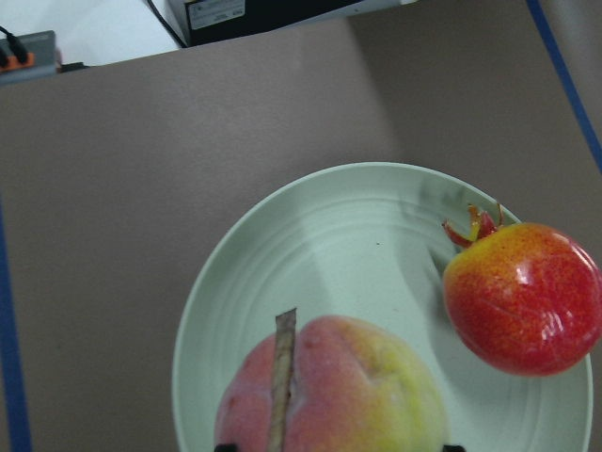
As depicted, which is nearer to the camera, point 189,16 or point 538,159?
point 538,159

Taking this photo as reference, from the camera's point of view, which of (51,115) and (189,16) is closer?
(51,115)

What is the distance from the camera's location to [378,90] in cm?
31.0

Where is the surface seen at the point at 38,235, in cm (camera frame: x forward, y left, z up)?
(25.5, 15.5, -0.7)

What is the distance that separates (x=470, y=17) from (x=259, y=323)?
0.930 feet

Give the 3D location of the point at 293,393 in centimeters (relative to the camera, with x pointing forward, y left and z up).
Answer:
(13.6, 0.2, -5.3)

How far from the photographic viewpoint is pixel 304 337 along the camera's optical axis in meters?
0.15

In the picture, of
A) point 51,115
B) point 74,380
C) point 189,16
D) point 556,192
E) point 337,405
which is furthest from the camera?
point 189,16

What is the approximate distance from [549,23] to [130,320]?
0.38 metres

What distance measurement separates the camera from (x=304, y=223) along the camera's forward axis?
0.860 feet

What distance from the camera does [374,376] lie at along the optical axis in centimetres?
14.2

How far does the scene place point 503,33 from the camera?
33.9 centimetres

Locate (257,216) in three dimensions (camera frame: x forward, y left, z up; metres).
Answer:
(0.246, 0.025, 0.005)

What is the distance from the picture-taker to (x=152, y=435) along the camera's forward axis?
0.769 feet

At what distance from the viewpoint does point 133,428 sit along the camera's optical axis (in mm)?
234

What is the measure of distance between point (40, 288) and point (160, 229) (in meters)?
0.07

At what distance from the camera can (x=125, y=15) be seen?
0.40 m

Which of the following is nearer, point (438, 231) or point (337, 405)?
point (337, 405)

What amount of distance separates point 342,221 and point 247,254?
0.06 metres

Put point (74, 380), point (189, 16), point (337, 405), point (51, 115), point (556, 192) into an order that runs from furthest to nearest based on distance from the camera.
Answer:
point (189, 16) > point (556, 192) > point (51, 115) > point (74, 380) > point (337, 405)

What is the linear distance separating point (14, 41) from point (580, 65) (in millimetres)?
456

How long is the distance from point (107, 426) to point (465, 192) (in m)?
0.24

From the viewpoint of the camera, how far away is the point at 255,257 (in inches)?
9.87
